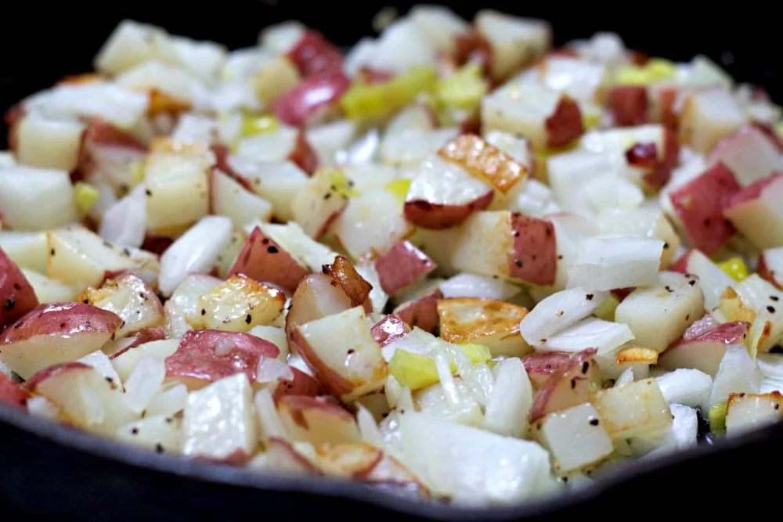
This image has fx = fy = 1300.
1. Tell me the distance from the viewpoint to the white potato flesh at x=473, y=461. Report lengths in inches.
7.2
2. Work out which of pixel x=605, y=291 and the yellow pepper piece at x=387, y=95 is closer to the camera.
pixel x=605, y=291
3. Next: depth of pixel x=30, y=131 minus depth of the potato cube with red skin at x=217, y=357. Report lengths in inches.
2.2
4. What's the range from the camera to pixel x=106, y=300? Report lengths in inches.
8.5
5. Pixel x=0, y=291 is how far from the camera? Report lengths in inches.
8.4
6. What's the 3D distance the yellow pepper piece at x=387, y=95 to the white potato flesh at x=473, y=461? Report lengths in inches.
4.7
7. Give the 3D distance separating pixel x=30, y=131 and the potato cube with red skin at x=217, y=357. Report lengths in inches.
3.2
8. For the log: distance between pixel x=0, y=291 and pixel x=106, y=300? Report lengths in inches.
0.7
